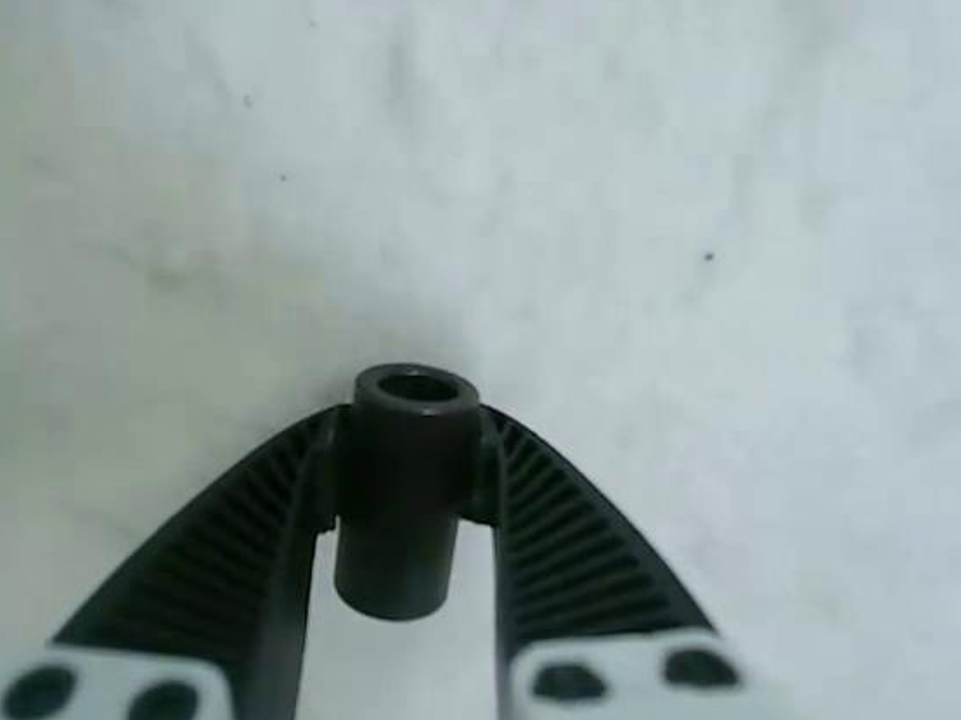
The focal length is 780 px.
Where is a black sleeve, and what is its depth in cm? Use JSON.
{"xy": [404, 485], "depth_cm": 10.9}
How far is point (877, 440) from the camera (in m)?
0.131
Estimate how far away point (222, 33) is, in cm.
11.2
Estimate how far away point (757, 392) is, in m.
0.128
